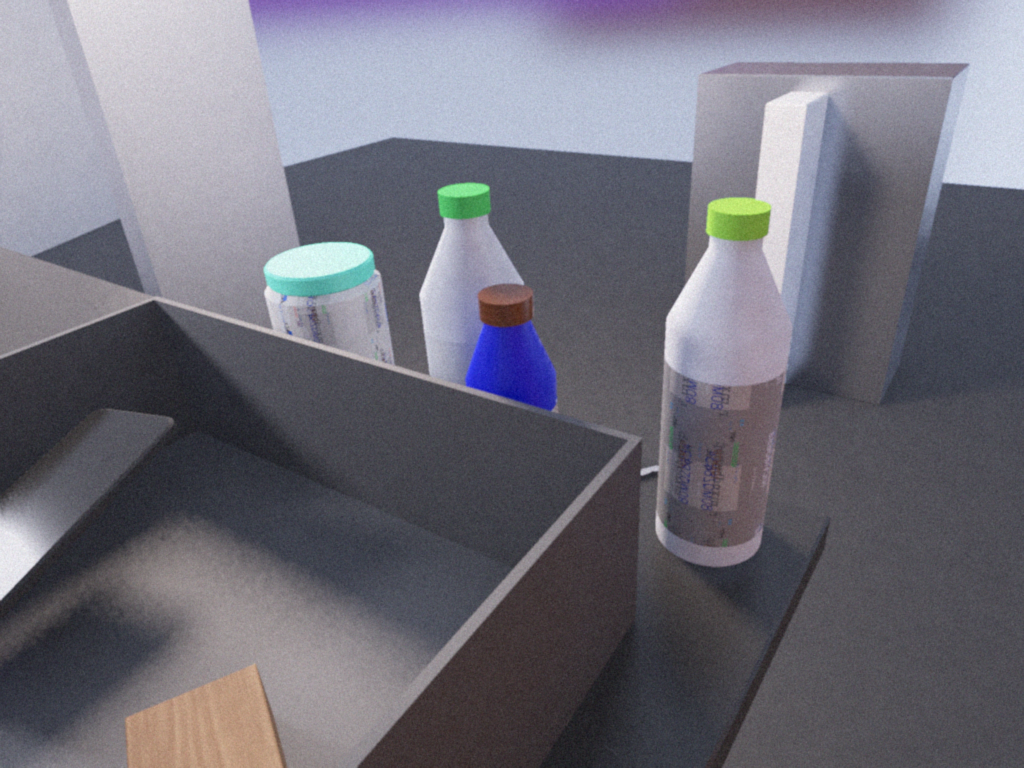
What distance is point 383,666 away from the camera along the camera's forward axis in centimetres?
37.3

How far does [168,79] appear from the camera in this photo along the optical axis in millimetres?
1870

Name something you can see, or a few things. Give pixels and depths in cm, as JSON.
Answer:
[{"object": "bottle", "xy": [722, 393], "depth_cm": 36.9}]

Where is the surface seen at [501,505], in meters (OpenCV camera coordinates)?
(-0.006, 0.070, 0.411)

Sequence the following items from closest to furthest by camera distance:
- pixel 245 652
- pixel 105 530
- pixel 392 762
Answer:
pixel 392 762 → pixel 245 652 → pixel 105 530

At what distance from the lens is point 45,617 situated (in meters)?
0.417

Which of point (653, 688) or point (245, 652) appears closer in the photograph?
point (653, 688)

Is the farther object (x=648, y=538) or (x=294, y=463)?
(x=294, y=463)

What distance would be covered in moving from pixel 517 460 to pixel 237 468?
262 millimetres

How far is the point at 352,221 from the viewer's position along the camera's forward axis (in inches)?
160.03

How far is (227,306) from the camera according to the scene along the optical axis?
2.178m

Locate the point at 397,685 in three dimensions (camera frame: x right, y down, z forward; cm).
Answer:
(-5.8, 15.4, 36.2)

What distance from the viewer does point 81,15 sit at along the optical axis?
5.486 ft

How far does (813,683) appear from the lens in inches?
50.43

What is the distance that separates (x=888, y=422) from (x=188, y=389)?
1936mm

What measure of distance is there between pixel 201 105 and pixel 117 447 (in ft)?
6.009

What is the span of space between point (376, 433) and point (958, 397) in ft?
7.034

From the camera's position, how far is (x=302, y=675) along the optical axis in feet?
1.218
